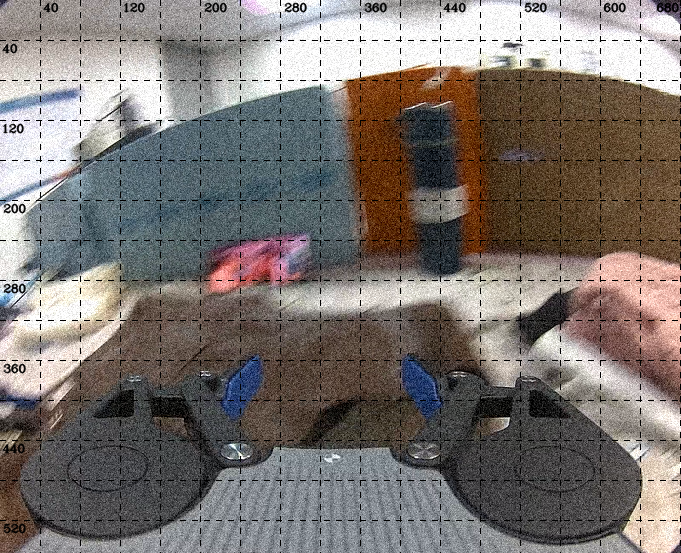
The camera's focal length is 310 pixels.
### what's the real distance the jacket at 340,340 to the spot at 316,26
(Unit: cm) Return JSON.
{"estimate_cm": 434.9}

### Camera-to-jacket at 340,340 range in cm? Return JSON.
{"estimate_cm": 28.3}

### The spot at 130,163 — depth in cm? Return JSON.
{"estimate_cm": 44.0}

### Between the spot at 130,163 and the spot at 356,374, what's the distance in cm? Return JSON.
{"estimate_cm": 49.5}

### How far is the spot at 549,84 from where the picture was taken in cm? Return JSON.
{"estimate_cm": 29.3}

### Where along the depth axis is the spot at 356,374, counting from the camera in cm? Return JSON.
{"estimate_cm": 24.4}

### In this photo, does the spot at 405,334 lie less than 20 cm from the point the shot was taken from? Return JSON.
{"estimate": false}

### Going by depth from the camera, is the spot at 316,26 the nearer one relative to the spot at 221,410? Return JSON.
{"estimate": false}

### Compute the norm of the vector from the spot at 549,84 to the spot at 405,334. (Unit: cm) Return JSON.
{"estimate_cm": 39.5}

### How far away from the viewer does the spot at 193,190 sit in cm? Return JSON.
{"estimate_cm": 45.7}

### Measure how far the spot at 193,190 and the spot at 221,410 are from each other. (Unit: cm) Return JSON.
{"estimate_cm": 46.5}

